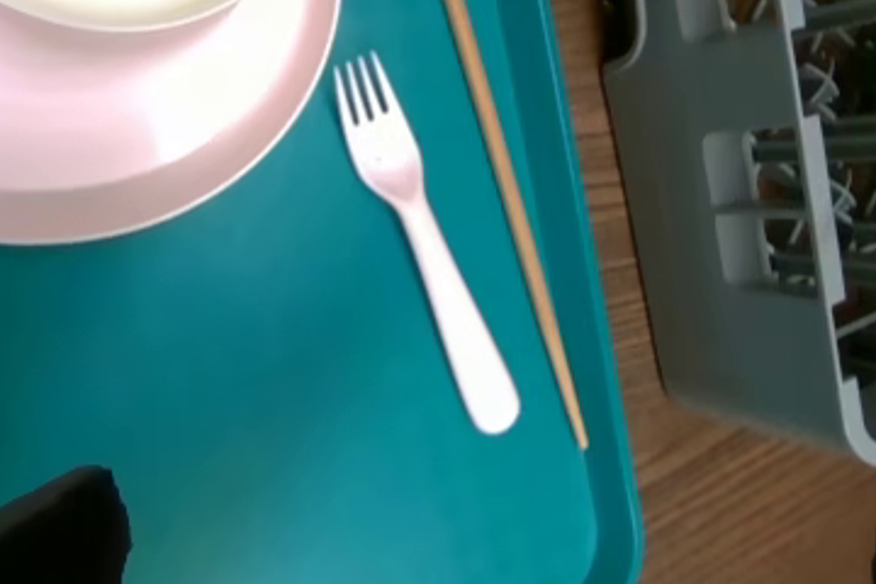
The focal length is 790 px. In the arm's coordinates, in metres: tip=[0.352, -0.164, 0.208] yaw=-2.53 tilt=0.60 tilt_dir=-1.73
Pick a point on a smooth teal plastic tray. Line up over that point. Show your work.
Smooth teal plastic tray: at (200, 354)
Going straight down, the gripper lands at: (251, 299)
Offset right in the picture ≈ -0.018 m
Offset up in the picture ≈ -0.018 m
Picture right, in the arm's axes = (cos(yaw), sin(yaw)) = (cos(-2.53), sin(-2.53)) = (-0.819, -0.574)
Picture up, in the arm's axes = (-sin(yaw), cos(yaw)) = (0.574, -0.819)
Move = offset right × picture right + offset up × picture up = -0.018 × (-0.819, -0.574) + (-0.018) × (0.574, -0.819) = (0.004, 0.025) m
Target = tip + move = (0.352, -0.164) + (0.004, 0.025) = (0.356, -0.139) m
Distance to move = √(0.004² + 0.025²) = 0.025 m
Already lined up (within 0.02 m)? 0.025 ≥ 0.02, so no
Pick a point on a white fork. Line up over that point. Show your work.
White fork: at (385, 152)
Going straight down, the gripper lands at: (251, 299)
Offset right in the picture ≈ 0.048 m
Offset up in the picture ≈ 0.055 m
Picture right, in the arm's axes = (cos(yaw), sin(yaw)) = (cos(-2.53), sin(-2.53)) = (-0.819, -0.574)
Picture up, in the arm's axes = (-sin(yaw), cos(yaw)) = (0.574, -0.819)
Move = offset right × picture right + offset up × picture up = 0.048 × (-0.819, -0.574) + 0.055 × (0.574, -0.819) = (-0.008, -0.073) m
Target = tip + move = (0.352, -0.164) + (-0.008, -0.073) = (0.344, -0.237) m
Distance to move = √((-0.008)² + (-0.073)²) = 0.073 m
Already lined up (within 0.02 m)? 0.073 ≥ 0.02, so no
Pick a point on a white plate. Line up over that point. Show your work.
White plate: at (10, 130)
Going straight down, the gripper lands at: (251, 299)
Offset right in the picture ≈ -0.074 m
Offset up in the picture ≈ 0.058 m
Picture right, in the arm's axes = (cos(yaw), sin(yaw)) = (cos(-2.53), sin(-2.53)) = (-0.819, -0.574)
Picture up, in the arm's axes = (-sin(yaw), cos(yaw)) = (0.574, -0.819)
Move = offset right × picture right + offset up × picture up = -0.074 × (-0.819, -0.574) + 0.058 × (0.574, -0.819) = (0.094, -0.005) m
Target = tip + move = (0.352, -0.164) + (0.094, -0.005) = (0.446, -0.169) m
Distance to move = √(0.094² + (-0.005)²) = 0.094 m
Already lined up (within 0.02 m)? 0.094 ≥ 0.02, so no
